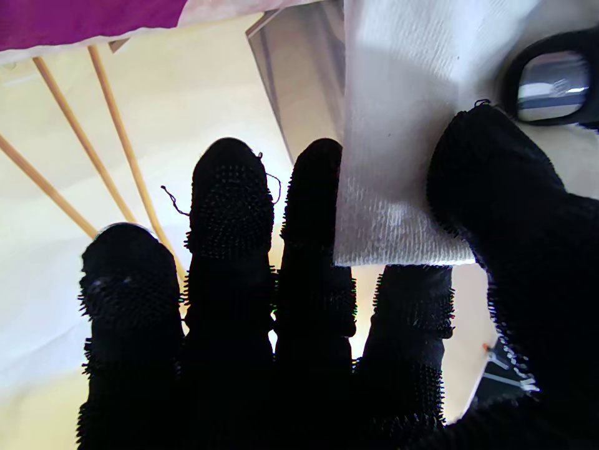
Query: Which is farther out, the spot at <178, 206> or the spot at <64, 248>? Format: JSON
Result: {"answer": "spot at <178, 206>"}
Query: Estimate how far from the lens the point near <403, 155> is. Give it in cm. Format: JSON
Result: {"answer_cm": 8.7}
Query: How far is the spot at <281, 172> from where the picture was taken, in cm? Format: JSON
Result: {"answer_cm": 65.3}
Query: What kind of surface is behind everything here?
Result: It's a pale, cream to off-white surface.
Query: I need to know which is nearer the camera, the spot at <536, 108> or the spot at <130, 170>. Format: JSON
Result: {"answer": "spot at <536, 108>"}
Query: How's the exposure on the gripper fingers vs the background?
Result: The fingers are almost solid black with little detail, while the background is bright and washed out in places.
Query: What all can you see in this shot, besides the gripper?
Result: A white ribbed piece of fabric, some thin tan sticks, a purple and white item at the top edge, and a black-rimmed object with a shiny window at the right.
